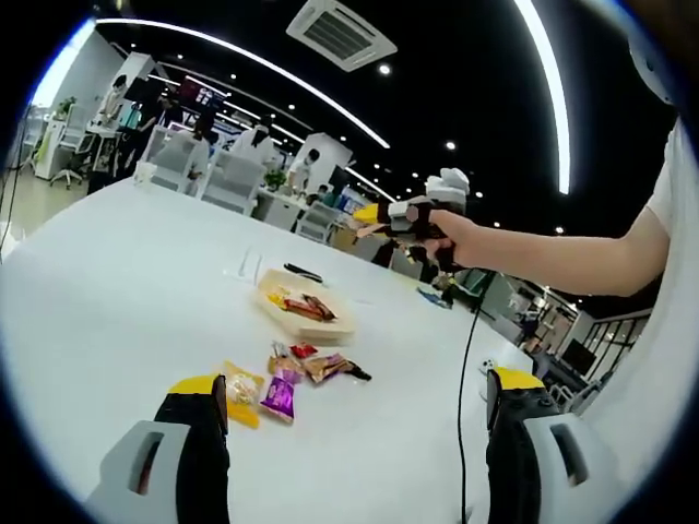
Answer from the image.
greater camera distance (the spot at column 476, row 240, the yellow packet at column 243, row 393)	The spot at column 476, row 240.
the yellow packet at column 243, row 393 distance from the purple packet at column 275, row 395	3.9 cm.
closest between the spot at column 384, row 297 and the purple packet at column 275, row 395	The purple packet at column 275, row 395.
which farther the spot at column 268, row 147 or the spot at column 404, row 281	The spot at column 268, row 147.
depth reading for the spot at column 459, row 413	34.8 cm.
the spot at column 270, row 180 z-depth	294.3 cm.
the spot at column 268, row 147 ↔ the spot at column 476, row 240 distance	232.5 cm.
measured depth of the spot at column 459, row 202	32.4 cm.
